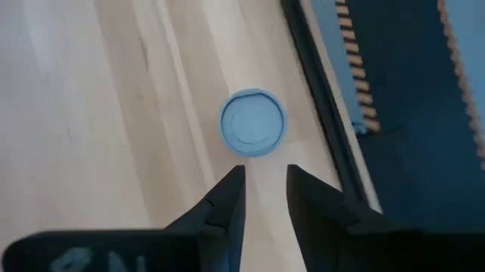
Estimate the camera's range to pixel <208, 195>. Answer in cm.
7.4 cm
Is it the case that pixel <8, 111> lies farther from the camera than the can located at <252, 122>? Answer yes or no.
Yes
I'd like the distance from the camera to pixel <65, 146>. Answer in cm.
31.5 cm
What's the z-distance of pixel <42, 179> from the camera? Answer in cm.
31.2 cm
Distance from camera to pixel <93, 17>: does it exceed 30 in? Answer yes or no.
No
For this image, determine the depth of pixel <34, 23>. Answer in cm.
32.8 cm
